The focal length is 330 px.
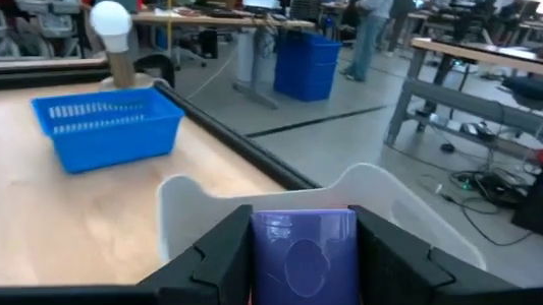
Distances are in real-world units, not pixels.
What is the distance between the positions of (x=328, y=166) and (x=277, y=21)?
1.344 metres

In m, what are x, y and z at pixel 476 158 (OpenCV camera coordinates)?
(1.695, 0.047, 2.752)

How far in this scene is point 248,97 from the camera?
134.68 inches

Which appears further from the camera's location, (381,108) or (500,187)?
(381,108)

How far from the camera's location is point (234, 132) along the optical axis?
488 millimetres

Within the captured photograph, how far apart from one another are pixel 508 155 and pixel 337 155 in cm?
120.4

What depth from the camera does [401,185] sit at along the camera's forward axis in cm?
28.7

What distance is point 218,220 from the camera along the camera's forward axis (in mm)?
279

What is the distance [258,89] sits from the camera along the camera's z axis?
3434 millimetres

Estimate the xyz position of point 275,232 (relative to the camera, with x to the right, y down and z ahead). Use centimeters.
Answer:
(0.1, 2.0, 8.3)

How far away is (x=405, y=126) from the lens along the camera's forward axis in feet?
10.581

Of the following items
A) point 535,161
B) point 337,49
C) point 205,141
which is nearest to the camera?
point 205,141

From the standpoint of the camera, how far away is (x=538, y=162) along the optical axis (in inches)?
84.35

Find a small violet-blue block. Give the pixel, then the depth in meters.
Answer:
[306,257], 0.081 meters

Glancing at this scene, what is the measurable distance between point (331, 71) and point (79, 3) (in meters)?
2.318

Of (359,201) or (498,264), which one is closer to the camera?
(359,201)

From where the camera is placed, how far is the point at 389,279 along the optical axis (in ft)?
0.243

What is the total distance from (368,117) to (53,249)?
128.79 inches
